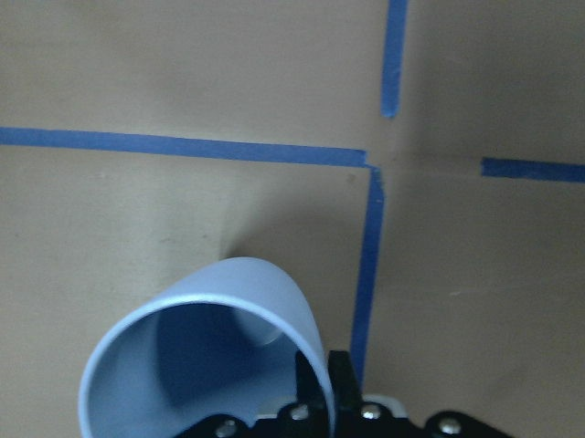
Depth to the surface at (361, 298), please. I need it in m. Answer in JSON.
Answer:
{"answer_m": 0.248}
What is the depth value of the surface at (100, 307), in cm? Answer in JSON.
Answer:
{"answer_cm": 25.4}
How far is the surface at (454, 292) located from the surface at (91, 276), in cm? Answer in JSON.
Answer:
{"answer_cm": 21.4}
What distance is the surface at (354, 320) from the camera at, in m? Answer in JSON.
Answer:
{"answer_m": 0.250}
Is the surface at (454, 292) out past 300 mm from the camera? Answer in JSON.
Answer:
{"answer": false}
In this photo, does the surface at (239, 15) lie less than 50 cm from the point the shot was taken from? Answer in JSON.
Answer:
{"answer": true}
